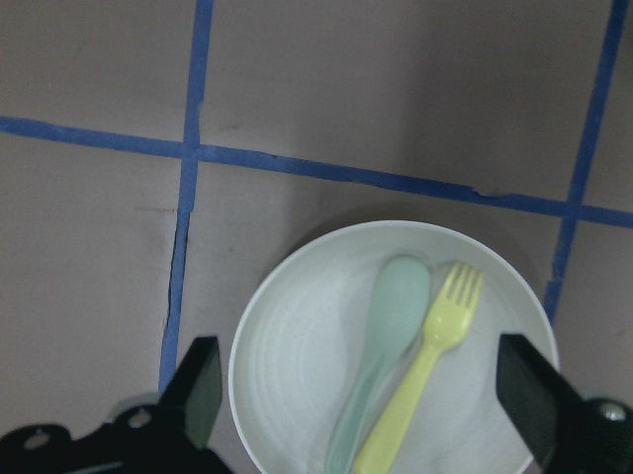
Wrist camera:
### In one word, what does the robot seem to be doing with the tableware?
Grasping

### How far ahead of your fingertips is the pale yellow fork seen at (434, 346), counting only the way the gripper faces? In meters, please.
0.111

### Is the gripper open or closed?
It is open

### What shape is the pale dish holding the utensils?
The dish is round.

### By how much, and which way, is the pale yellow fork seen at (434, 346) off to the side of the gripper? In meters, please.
right: 0.052

